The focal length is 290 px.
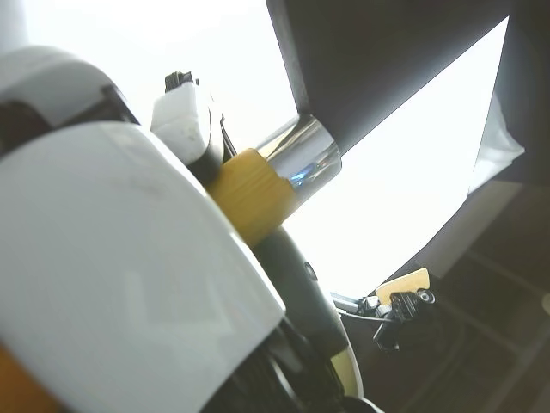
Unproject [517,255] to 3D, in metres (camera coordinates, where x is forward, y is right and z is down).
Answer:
(2.038, 1.708, 0.171)

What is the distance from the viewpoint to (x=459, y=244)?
2080mm

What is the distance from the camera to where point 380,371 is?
2.145 m

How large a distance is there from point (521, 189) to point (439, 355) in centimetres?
139.0

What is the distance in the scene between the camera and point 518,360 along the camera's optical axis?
1.797 meters

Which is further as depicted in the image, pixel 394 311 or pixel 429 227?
pixel 429 227

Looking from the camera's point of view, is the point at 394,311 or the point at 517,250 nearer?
the point at 394,311

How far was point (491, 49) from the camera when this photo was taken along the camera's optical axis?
41.8cm

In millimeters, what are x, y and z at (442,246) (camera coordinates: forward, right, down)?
(2074, 1149, 107)

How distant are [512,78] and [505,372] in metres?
2.041

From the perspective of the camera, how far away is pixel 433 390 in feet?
6.378

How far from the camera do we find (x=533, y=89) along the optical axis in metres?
0.515

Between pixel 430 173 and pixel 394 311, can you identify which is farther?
pixel 430 173

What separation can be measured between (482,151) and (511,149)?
0.262 feet

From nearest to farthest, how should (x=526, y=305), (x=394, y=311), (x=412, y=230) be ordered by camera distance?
(x=394, y=311), (x=412, y=230), (x=526, y=305)

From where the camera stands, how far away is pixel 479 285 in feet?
6.812

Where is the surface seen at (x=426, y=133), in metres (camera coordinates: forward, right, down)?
(0.449, 0.225, -0.157)

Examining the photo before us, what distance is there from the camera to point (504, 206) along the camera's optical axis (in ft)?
6.823

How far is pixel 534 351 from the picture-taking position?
1.776 metres

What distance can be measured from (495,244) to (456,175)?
6.265ft

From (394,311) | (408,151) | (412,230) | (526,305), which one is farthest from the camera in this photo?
(526,305)

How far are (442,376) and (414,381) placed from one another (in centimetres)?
19.2

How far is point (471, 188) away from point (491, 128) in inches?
6.79
